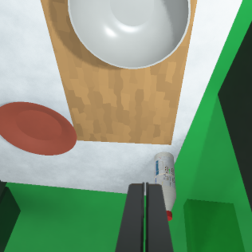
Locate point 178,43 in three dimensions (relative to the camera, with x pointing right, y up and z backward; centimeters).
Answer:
(8.1, 12.8, -35.7)

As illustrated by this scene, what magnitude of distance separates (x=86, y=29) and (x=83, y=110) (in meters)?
0.22

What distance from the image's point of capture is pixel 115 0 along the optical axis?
36.8 centimetres

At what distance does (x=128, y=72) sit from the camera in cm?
47.0

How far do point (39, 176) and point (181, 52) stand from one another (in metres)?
0.61

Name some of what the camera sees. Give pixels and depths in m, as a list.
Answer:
- plate [35,128]: 0.615 m
- bowl [129,12]: 0.379 m
- bottle [166,179]: 0.590 m

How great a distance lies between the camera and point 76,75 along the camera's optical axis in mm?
487

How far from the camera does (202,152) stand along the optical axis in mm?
1697

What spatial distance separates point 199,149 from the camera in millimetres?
1674

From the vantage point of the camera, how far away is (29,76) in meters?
0.50

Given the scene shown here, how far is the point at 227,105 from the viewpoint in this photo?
45.00 inches

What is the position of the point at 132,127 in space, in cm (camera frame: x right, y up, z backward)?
(1.7, -0.3, -58.5)

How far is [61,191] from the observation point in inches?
90.05
